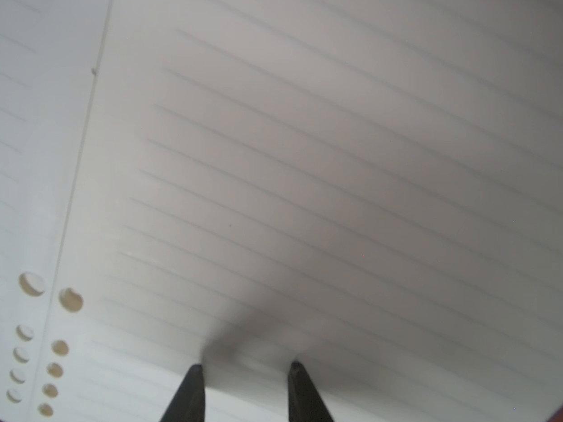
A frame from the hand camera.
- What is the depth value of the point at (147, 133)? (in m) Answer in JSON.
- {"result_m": 0.075}
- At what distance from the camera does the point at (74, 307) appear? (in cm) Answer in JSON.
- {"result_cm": 9.2}
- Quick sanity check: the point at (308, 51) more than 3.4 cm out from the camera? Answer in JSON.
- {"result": true}
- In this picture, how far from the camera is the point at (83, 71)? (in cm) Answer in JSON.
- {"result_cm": 7.1}
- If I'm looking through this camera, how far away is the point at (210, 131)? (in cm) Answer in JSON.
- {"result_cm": 7.6}
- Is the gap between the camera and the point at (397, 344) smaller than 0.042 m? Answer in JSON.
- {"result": false}
